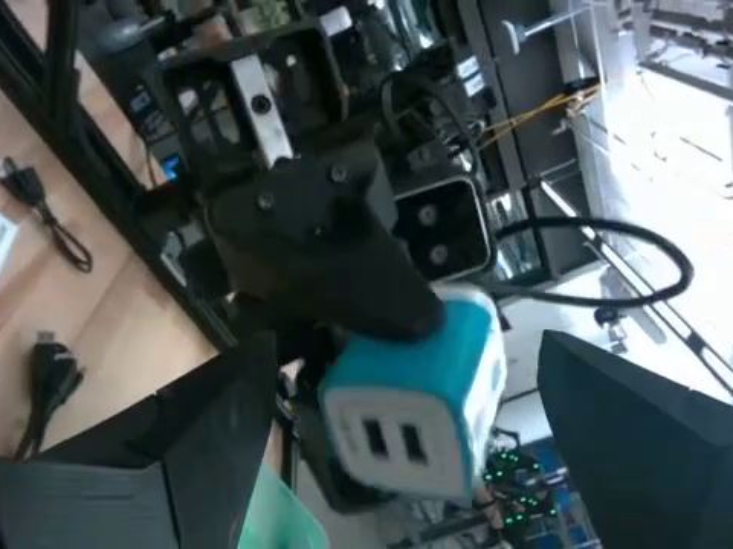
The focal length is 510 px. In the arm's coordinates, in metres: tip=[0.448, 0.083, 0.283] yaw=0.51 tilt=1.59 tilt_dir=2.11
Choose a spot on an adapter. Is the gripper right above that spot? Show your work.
Adapter: pixel (419, 400)
Where the gripper would land: (421, 358)
Offset right in the image ≈ 0.000 m
Offset up in the image ≈ -0.015 m
Image right, in the arm's axes = (cos(yaw), sin(yaw)) = (cos(0.51), sin(0.51)) = (0.873, 0.488)
Image up, in the arm's axes = (-sin(yaw), cos(yaw)) = (-0.488, 0.873)
Move = offset right × image right + offset up × image up = 0.000 × (0.873, 0.488) + (-0.015) × (-0.488, 0.873) = (0.007, -0.013) m
Goal = tip + move = (0.448, 0.083) + (0.007, -0.013) = (0.455, 0.070) m
Length of the move = √(0.007² + (-0.013)²) = 0.015 m
Lined up (within 0.02 m)? 0.015 < 0.02, so yes
